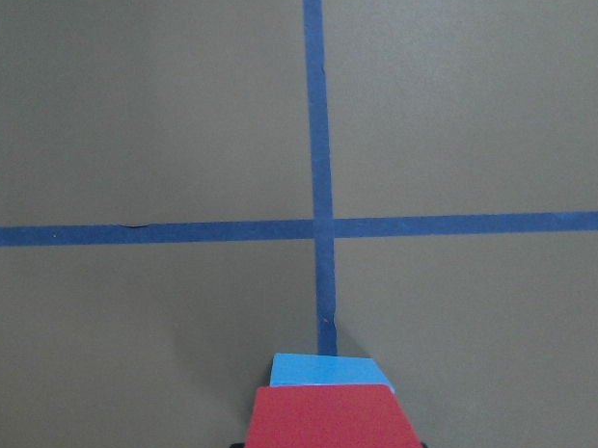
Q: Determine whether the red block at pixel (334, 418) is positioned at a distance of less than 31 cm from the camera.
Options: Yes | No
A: Yes
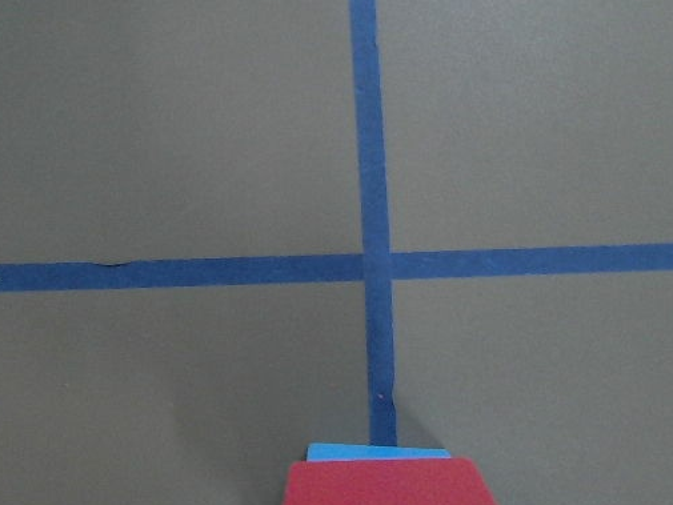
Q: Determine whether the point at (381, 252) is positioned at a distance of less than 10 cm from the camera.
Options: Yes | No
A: No
